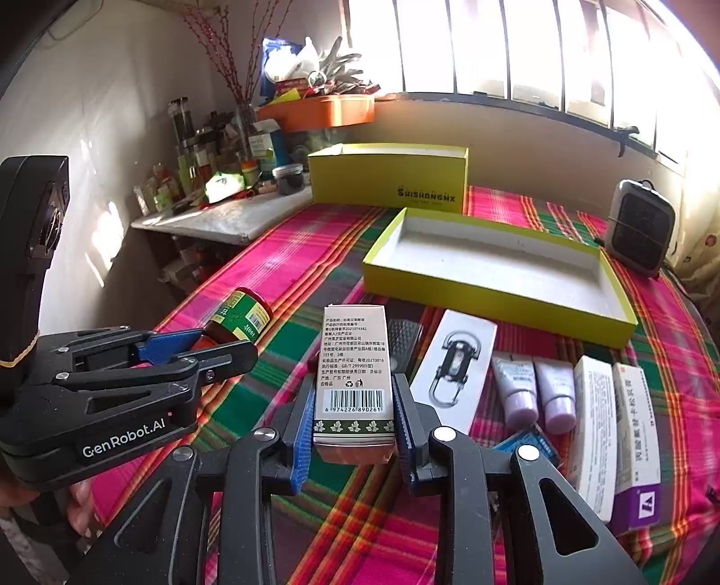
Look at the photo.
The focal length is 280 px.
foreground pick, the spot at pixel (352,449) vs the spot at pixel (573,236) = The spot at pixel (352,449)
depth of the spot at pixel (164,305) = 93 centimetres
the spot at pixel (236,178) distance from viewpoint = 60 centimetres
